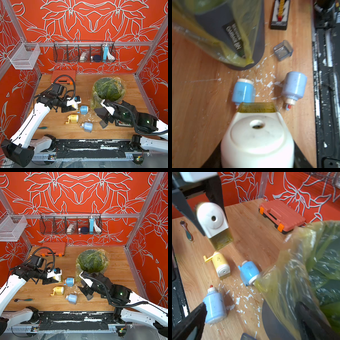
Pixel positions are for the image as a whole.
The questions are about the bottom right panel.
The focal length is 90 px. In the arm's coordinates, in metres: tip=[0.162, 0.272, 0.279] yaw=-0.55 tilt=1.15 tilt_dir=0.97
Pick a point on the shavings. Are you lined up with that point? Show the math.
Shavings: pixel (238, 301)
Going straight down, the gripper lands at: (241, 326)
Error right in the picture ≈ -0.017 m
Error up in the picture ≈ 0.067 m
Picture right, in the arm's axes = (cos(yaw), sin(yaw)) = (cos(-0.55), sin(-0.55)) = (0.853, -0.523)
Picture up, in the arm's axes = (-sin(yaw), cos(yaw)) = (0.523, 0.853)
Move = error right × picture right + error up × picture up = -0.017 × (0.853, -0.523) + 0.067 × (0.523, 0.853) = (0.021, 0.066) m
New position = tip + move = (0.162, 0.272) + (0.021, 0.066) = (0.183, 0.338) m
Length of the move = √(0.021² + 0.066²) = 0.069 m
Lined up (within 0.02 m)? 0.069 ≥ 0.02, so no
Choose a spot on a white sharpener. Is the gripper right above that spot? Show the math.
White sharpener: pixel (212, 218)
Going straight down, the gripper lands at: (241, 326)
Error right in the picture ≈ -0.069 m
Error up in the picture ≈ 0.123 m
Picture right, in the arm's axes = (cos(yaw), sin(yaw)) = (cos(-0.55), sin(-0.55)) = (0.853, -0.523)
Picture up, in the arm's axes = (-sin(yaw), cos(yaw)) = (0.523, 0.853)
Move = error right × picture right + error up × picture up = -0.069 × (0.853, -0.523) + 0.123 × (0.523, 0.853) = (0.005, 0.141) m
New position = tip + move = (0.162, 0.272) + (0.005, 0.141) = (0.167, 0.413) m
Length of the move = √(0.005² + 0.141²) = 0.141 m
Lined up (within 0.02 m)? 0.141 ≥ 0.02, so no
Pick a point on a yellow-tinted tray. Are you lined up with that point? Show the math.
Yellow-tinted tray: pixel (223, 240)
Going straight down, the gripper lands at: (241, 326)
Error right in the picture ≈ -0.055 m
Error up in the picture ≈ 0.120 m
Picture right, in the arm's axes = (cos(yaw), sin(yaw)) = (cos(-0.55), sin(-0.55)) = (0.853, -0.523)
Picture up, in the arm's axes = (-sin(yaw), cos(yaw)) = (0.523, 0.853)
Move = error right × picture right + error up × picture up = -0.055 × (0.853, -0.523) + 0.120 × (0.523, 0.853) = (0.016, 0.131) m
New position = tip + move = (0.162, 0.272) + (0.016, 0.131) = (0.178, 0.403) m
Length of the move = √(0.016² + 0.131²) = 0.132 m
Lined up (within 0.02 m)? 0.132 ≥ 0.02, so no
